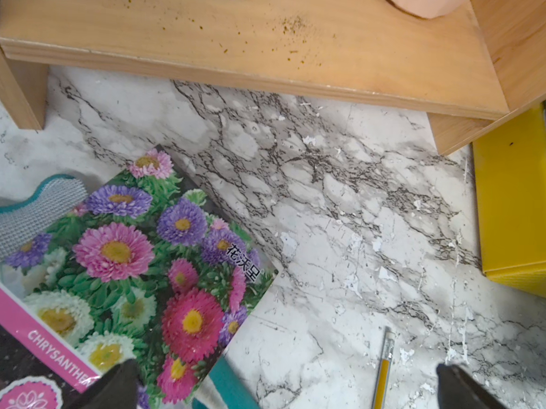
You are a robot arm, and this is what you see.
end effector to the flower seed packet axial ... 73 millimeters
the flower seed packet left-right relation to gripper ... left
